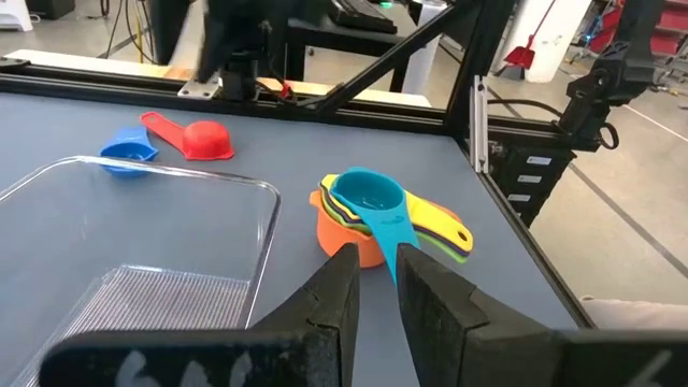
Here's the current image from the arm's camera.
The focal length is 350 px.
Q: What depth would a depth sensor at the camera report for the point at (386, 59)? Round it. Spell it out.
A: Fifty-one centimetres
Q: Tell me how far into the scene the point at (31, 306) sits, measured from the camera. Round it. Spell it out.
A: Twenty-two centimetres
Q: the depth at the point at (536, 53)? Round it. Spell it out.
A: Three hundred sixty-five centimetres
Q: Where along the depth axis is the point at (593, 86), counting from the camera? Round it. Spell it out.
A: Fifty-six centimetres
Q: I need to know which of the point at (458, 88) and the point at (181, 151) is farther from the camera.
A: The point at (458, 88)
